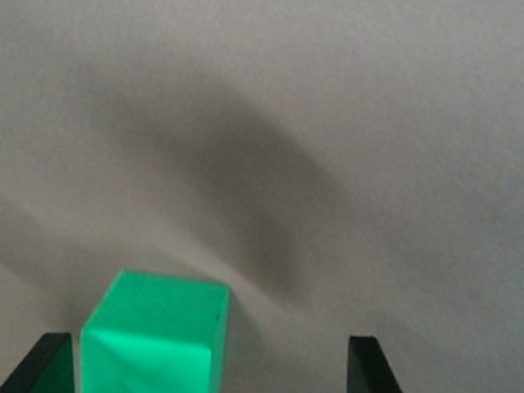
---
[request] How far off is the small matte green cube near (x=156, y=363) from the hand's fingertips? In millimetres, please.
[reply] 28
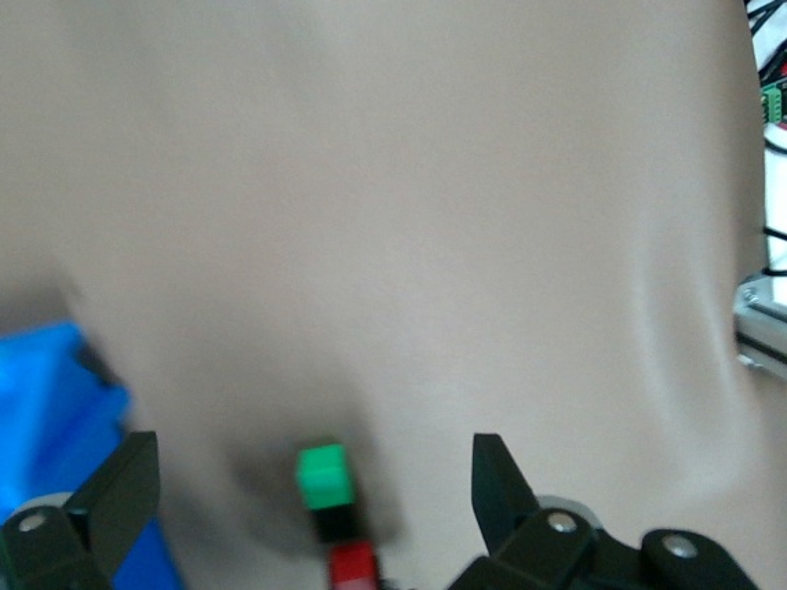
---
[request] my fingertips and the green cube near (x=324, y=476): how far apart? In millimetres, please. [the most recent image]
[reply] 266
